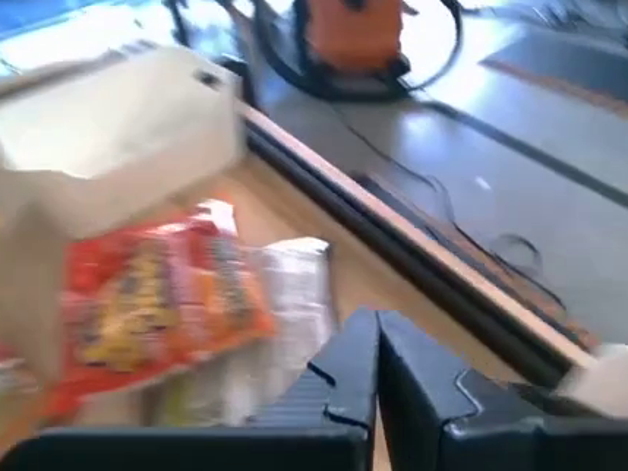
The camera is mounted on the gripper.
point (284, 360) depth from viewpoint: 27.6 centimetres
point (365, 65) distance to camera: 226.1 centimetres
point (422, 32) depth: 256.4 centimetres
nearer to lens (point (274, 264) / point (578, 283)): point (274, 264)
real distance point (578, 283) to point (426, 315): 126.9 centimetres
point (406, 458) camera range: 7.4 centimetres
depth at point (426, 315): 32.3 centimetres
dist point (406, 458) to point (365, 65): 235.5 centimetres
